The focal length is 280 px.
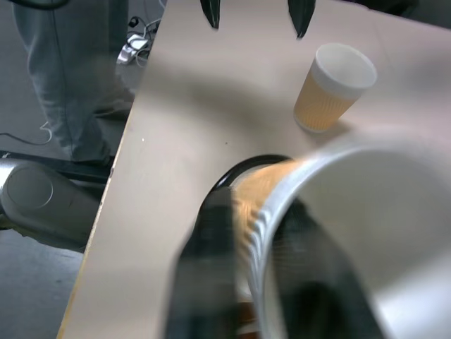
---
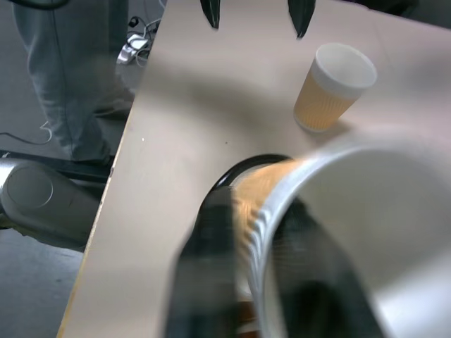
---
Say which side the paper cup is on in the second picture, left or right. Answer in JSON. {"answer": "right"}
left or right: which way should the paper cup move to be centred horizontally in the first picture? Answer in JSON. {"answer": "left"}
